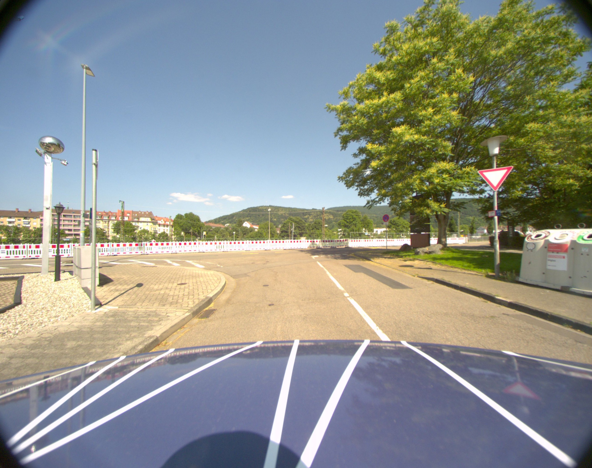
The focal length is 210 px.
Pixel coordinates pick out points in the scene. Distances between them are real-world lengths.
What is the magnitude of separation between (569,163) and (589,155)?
4.47 ft

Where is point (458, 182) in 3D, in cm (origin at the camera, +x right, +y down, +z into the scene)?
(838, -281, 1081)

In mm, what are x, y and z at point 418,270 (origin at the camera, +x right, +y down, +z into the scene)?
(5535, 1573, 9451)

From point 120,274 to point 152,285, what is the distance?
327 centimetres

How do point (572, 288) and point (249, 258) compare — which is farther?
point (249, 258)

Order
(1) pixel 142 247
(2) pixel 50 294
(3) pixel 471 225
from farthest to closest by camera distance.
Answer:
(3) pixel 471 225
(1) pixel 142 247
(2) pixel 50 294

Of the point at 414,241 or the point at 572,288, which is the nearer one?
the point at 572,288

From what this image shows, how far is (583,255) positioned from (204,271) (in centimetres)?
1281

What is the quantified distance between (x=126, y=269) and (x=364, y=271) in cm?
1165

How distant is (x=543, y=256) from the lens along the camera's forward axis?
214 inches

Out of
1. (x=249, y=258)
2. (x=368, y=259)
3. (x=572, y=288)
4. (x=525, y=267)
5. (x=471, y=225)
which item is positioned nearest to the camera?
(x=572, y=288)

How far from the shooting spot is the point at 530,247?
18.8ft

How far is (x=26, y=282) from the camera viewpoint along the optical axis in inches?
257

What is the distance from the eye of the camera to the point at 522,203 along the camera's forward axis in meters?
20.2

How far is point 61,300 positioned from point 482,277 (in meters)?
12.3

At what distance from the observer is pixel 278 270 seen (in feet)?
33.1

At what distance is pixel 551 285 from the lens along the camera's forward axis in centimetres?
520

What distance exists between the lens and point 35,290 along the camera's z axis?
5624 millimetres

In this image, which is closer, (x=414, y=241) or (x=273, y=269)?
(x=273, y=269)

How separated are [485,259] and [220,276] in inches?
496

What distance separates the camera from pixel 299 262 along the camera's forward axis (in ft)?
43.2

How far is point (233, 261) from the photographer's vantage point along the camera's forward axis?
1393 centimetres

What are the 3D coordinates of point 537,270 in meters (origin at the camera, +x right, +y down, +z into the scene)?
(6.41, 0.90, 5.54)
